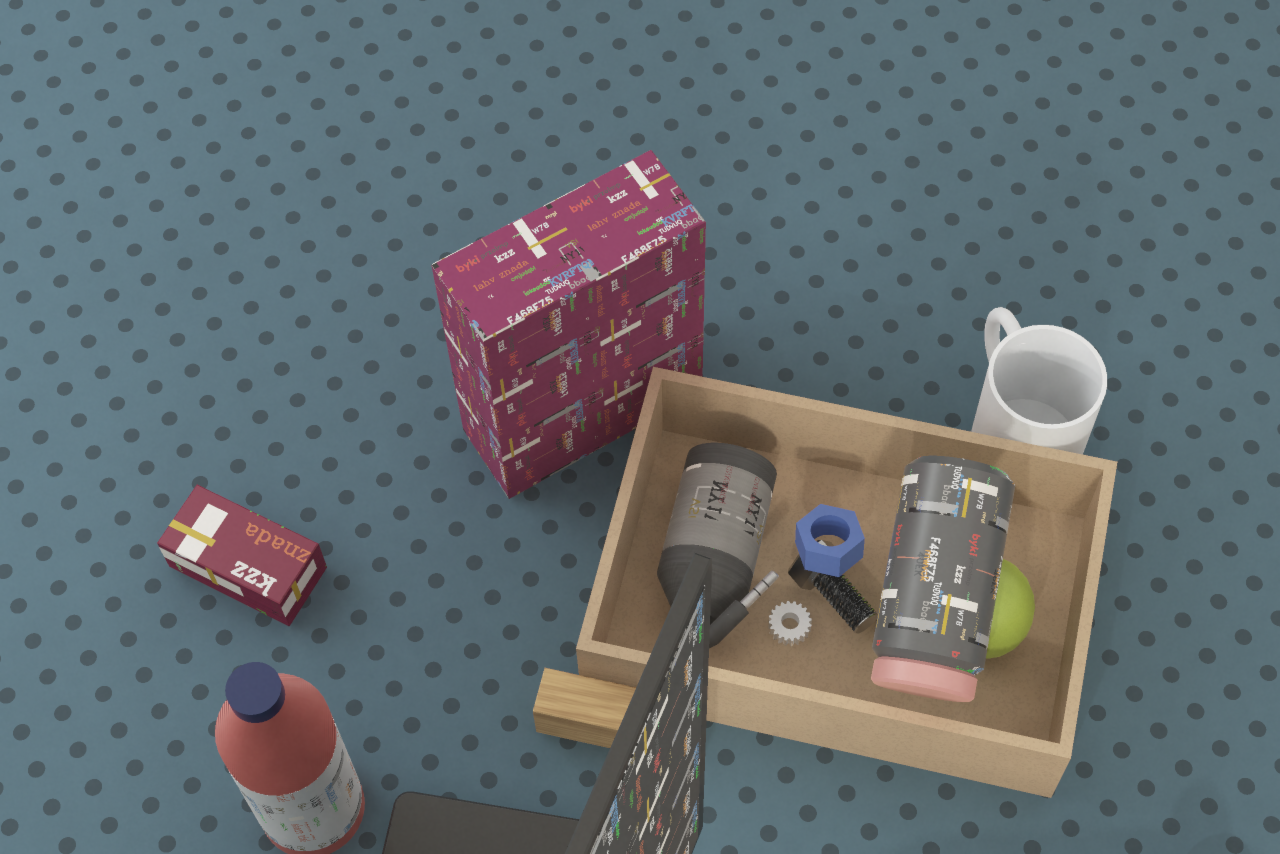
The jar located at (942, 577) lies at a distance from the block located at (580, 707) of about 0.24 m.
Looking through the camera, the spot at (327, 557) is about 1.41 m away.
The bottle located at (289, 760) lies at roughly 1.18 m from the camera.
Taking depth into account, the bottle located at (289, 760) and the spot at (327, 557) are 0.25 m apart.
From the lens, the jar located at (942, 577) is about 1.25 m away.
